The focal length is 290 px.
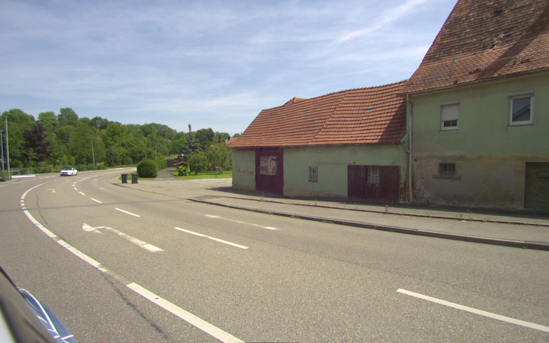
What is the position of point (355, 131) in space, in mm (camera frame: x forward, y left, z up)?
(16720, -4995, 2241)

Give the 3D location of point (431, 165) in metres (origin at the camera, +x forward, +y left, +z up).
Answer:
(12.79, -7.22, 0.23)

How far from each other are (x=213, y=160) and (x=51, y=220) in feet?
153

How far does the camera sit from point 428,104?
12.8 meters

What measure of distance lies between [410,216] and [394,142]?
6.10 metres

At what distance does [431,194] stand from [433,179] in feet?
2.10

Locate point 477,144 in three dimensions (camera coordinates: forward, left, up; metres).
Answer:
(11.44, -8.31, 1.02)

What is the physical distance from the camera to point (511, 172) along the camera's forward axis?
34.5 feet

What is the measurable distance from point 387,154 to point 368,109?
4.61 metres

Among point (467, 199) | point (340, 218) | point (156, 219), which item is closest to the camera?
point (340, 218)

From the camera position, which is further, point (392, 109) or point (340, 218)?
point (392, 109)

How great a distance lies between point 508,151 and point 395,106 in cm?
652

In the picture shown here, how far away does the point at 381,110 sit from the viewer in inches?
662

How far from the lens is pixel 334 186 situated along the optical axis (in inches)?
666

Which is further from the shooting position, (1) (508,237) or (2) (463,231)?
(2) (463,231)

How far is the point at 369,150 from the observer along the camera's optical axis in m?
14.9

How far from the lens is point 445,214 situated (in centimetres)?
952

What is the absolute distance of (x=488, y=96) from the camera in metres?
11.1

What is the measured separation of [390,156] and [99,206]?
1451 centimetres

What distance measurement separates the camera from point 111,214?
37.2ft

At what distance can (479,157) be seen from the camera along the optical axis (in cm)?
1130

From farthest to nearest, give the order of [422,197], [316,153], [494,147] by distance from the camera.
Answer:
[316,153] > [422,197] > [494,147]

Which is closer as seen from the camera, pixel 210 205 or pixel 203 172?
pixel 210 205
